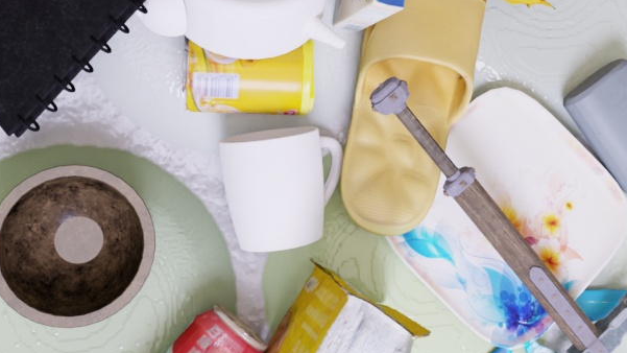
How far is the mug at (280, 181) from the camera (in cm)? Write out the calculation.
Opposite edges: (281, 128), (281, 250)
Physical size ≈ 10.0 cm
Apparent size = 250 - 128 = 122 px
Focal length ≈ 960 px
Depth = focal length · physical size / apparent size = 960 · 10.0 / 122 = 78.7 cm
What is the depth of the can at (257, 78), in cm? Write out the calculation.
Opposite edges: (186, 78), (313, 78)
Physical size ≈ 10.4 cm
Apparent size = 313 - 186 = 127 px
Depth = focal length · physical size / apparent size = 960 · 10.4 / 127 = 78.6 cm
